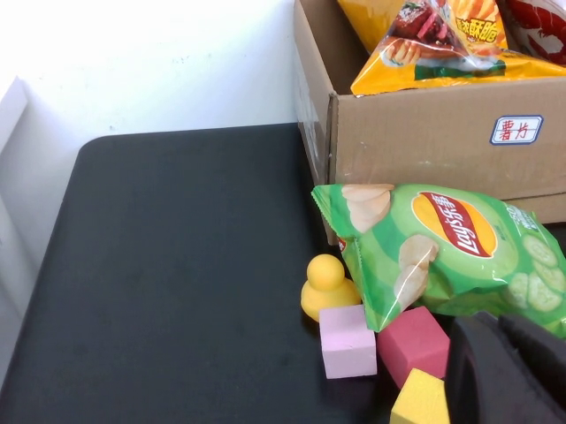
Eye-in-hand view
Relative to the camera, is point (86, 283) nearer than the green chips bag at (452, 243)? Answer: No.
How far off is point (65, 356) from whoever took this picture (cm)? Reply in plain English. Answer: The distance from the camera to point (65, 356) is 40.1cm.
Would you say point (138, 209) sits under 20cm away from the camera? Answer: No.
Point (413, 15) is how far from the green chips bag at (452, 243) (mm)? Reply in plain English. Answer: The straight-line distance between the green chips bag at (452, 243) and point (413, 15) is 166mm.
